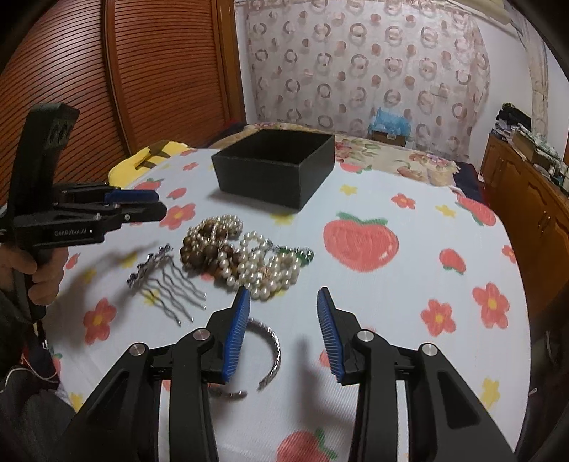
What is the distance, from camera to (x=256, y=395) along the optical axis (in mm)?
118

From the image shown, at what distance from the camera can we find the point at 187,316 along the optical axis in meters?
0.164

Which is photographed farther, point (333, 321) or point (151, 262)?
point (151, 262)

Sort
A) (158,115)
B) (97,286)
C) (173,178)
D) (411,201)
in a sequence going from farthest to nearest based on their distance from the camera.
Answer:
(158,115) → (173,178) → (411,201) → (97,286)

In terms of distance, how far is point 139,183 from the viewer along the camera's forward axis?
0.382 m

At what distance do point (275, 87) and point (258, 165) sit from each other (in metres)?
2.191

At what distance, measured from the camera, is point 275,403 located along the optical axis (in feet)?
0.371

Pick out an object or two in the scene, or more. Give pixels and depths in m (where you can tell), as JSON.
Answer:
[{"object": "silver open bangle", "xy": [278, 354]}, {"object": "slatted wooden door", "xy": [107, 78]}, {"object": "black open box", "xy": [276, 167], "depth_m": 0.228}, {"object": "jewelled metal hair comb", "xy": [167, 281], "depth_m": 0.192}]

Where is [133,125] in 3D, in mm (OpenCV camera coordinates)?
(-665, -509, 704)

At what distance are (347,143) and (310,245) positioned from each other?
116.9cm

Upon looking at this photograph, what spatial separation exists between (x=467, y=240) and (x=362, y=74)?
1.988m

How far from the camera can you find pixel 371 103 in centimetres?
160.3

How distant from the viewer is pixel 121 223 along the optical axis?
0.146m

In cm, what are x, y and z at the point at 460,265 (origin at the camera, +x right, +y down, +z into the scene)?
(18.6, 2.7, 17.3)

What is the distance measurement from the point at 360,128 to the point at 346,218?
2.006 meters

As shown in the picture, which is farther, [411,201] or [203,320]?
[411,201]

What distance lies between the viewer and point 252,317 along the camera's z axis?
0.533 ft

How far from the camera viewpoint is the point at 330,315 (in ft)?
0.312
